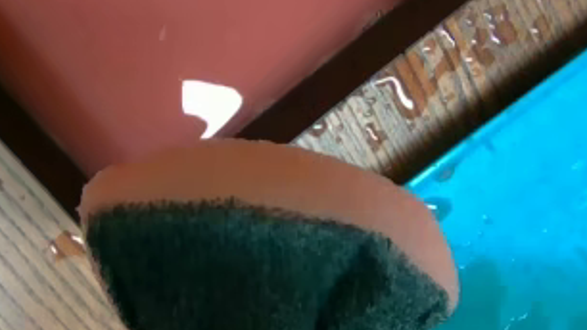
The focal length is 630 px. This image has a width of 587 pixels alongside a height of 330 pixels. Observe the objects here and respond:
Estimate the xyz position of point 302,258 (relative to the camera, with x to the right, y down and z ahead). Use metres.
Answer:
(0.001, 0.011, 0.075)

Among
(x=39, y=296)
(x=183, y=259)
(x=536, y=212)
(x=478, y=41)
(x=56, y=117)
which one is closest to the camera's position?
(x=183, y=259)

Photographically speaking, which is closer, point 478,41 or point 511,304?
point 478,41

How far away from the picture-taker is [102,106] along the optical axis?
0.24 metres

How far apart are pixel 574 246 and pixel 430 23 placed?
0.15 m

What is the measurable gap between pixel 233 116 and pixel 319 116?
0.127 feet

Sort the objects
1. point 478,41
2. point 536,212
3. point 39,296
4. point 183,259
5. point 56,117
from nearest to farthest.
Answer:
1. point 183,259
2. point 56,117
3. point 39,296
4. point 478,41
5. point 536,212

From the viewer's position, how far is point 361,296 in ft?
0.26

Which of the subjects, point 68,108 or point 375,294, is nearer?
point 375,294

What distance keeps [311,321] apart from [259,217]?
0.58 inches

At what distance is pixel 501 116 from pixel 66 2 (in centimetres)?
18.5

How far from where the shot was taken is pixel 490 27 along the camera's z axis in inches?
10.99

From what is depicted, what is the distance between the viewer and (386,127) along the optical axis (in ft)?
0.91

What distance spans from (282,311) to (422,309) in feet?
0.07

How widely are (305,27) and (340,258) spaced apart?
184mm

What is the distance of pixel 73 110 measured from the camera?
23.3 centimetres

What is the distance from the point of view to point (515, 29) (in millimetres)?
283

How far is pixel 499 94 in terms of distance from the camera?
28.8 cm

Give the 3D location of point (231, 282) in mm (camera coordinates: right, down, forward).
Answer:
(-8, 14, 74)

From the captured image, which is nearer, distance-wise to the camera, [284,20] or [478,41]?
[284,20]

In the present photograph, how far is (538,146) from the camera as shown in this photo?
29.5cm

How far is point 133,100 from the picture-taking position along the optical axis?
23.8 cm

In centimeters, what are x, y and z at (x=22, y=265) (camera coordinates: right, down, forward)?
(-11.3, 4.2, 24.9)
